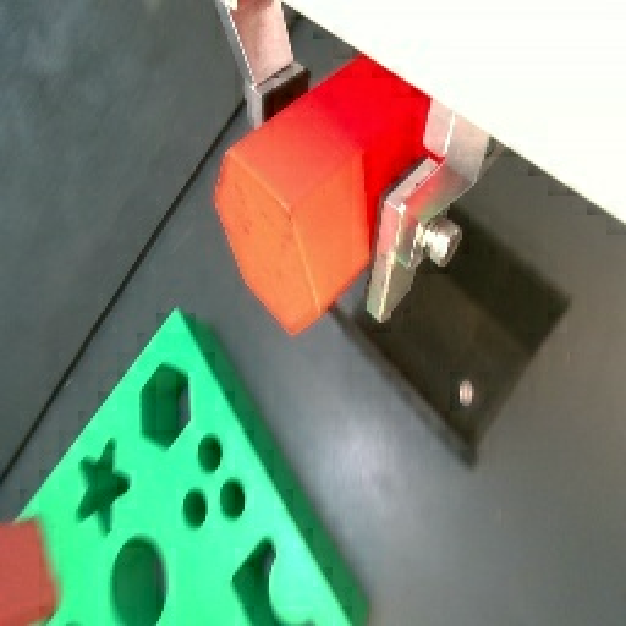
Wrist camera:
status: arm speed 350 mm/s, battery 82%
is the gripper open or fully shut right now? partly open, closed around something
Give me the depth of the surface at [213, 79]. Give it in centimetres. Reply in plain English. Relative to the camera, the surface at [213, 79] sits at a depth of 38.3 cm.
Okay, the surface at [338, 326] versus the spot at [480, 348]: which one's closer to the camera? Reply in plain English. Of the surface at [338, 326] and the spot at [480, 348], nearest the camera position is the spot at [480, 348].
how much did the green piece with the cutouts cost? i can't tell what it cost from a photo.
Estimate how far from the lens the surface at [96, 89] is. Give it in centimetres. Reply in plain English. Relative to the camera, the surface at [96, 89] sits at a depth of 35.4 cm.
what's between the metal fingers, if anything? they're holding a red-orange block with a six-sided end.
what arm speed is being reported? the arm speed is reported as 350 mm/s.
